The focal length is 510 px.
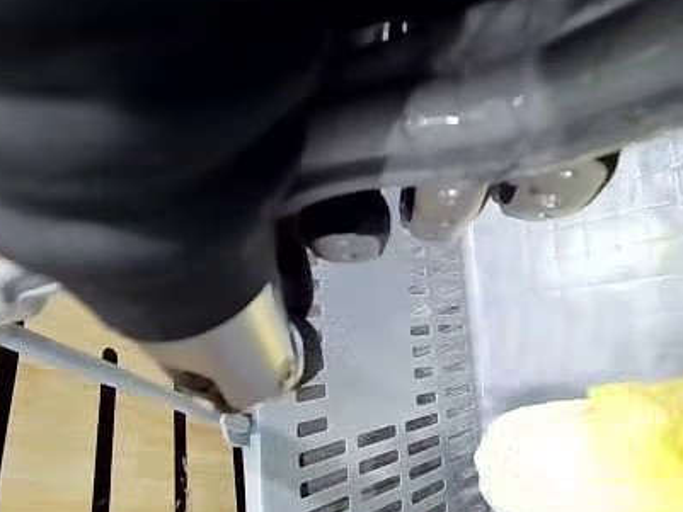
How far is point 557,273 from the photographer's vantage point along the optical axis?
0.327 meters

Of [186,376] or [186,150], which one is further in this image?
[186,376]

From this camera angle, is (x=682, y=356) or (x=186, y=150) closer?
(x=186, y=150)

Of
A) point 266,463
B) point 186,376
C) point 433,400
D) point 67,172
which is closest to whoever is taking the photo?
point 67,172

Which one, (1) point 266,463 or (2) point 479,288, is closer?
(1) point 266,463

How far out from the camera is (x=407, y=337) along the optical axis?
301 millimetres

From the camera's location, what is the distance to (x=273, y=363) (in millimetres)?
96

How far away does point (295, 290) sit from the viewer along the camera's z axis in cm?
10.6

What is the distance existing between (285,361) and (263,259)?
0.104 feet

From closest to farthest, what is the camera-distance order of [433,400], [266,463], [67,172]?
1. [67,172]
2. [266,463]
3. [433,400]

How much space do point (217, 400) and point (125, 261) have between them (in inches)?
1.92

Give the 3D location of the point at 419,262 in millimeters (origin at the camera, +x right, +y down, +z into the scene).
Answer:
(48, 4, 313)

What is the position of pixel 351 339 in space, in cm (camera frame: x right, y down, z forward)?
(0.5, 4.3, 26.7)

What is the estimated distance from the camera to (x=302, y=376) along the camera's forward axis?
0.361ft

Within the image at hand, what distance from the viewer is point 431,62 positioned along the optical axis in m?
0.063

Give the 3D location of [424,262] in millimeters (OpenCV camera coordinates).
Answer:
(51, 4, 317)

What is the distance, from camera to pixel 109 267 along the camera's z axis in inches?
2.41

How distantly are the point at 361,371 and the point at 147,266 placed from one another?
0.724ft

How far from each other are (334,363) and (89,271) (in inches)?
8.04

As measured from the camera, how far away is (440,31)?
6.3 cm

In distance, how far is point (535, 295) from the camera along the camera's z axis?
33.6 cm

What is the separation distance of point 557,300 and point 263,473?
21.2 cm
